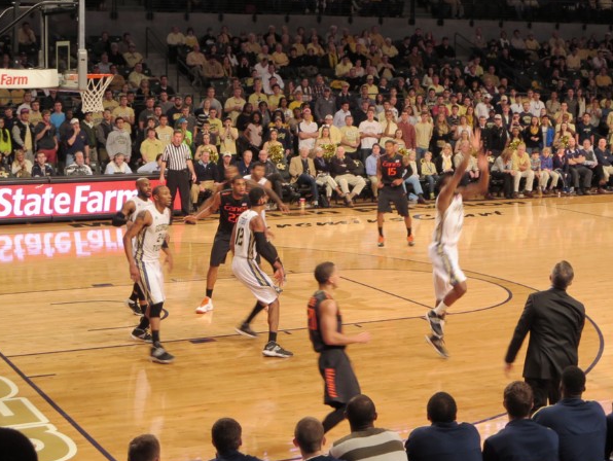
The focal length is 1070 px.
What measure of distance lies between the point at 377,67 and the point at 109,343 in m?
17.3

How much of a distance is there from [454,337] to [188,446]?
4.28m

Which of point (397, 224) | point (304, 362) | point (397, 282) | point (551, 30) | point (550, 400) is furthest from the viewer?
point (551, 30)

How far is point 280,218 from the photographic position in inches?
799

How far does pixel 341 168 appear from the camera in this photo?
73.5ft

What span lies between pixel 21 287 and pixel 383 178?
6.00 m

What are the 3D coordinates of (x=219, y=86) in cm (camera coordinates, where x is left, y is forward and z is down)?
(202, 2483, -333)

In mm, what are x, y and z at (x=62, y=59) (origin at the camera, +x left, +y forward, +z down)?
(3239, 14218, -2272)

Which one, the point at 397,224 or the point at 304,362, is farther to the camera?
the point at 397,224

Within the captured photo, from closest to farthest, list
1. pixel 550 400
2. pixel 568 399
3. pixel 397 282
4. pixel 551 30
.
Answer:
pixel 568 399, pixel 550 400, pixel 397 282, pixel 551 30

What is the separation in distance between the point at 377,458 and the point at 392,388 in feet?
12.3

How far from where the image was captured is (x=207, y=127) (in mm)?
21281

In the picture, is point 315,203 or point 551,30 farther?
point 551,30

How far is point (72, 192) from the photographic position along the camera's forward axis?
1948cm

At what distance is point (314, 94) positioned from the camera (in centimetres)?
2492

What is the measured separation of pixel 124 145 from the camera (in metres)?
20.8

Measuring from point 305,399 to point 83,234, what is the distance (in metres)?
9.81

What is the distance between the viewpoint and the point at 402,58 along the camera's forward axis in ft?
93.1

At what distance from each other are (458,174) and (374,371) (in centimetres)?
212

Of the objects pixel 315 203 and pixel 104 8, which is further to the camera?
pixel 104 8

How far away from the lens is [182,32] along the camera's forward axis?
27290mm

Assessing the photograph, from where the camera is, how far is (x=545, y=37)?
106 feet

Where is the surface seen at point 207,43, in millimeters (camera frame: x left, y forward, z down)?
(2433, 26173, -4575)
